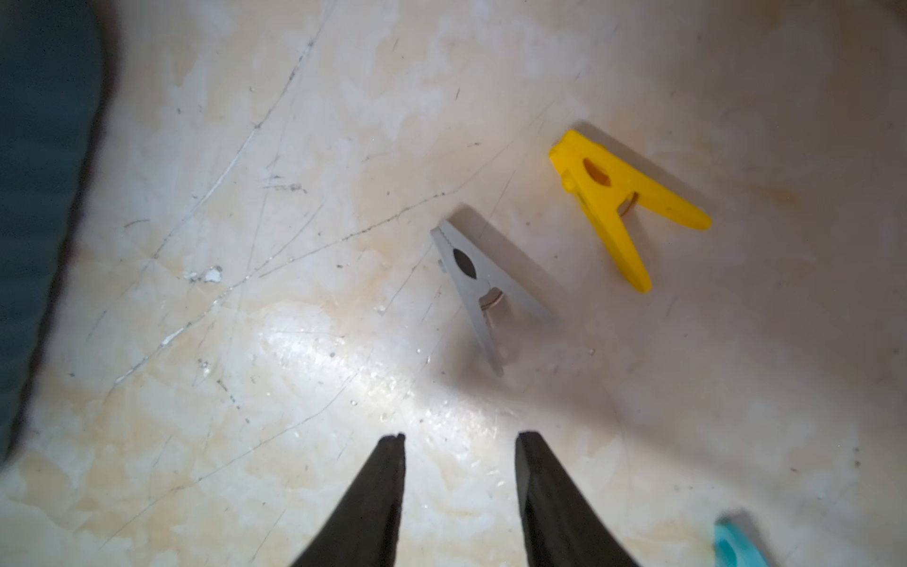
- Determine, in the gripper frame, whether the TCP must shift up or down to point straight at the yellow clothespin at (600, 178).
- Up
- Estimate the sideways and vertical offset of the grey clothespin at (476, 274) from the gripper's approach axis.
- 0.3 centimeters right; 3.6 centimeters up
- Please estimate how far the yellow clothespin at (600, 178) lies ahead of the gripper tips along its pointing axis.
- Roughly 5.0 centimeters
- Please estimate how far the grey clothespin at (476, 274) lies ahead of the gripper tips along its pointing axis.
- Roughly 4.5 centimeters
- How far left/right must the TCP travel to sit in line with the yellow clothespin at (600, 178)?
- 4.4 centimeters right
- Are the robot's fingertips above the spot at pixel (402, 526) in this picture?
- Yes
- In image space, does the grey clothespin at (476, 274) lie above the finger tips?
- Yes
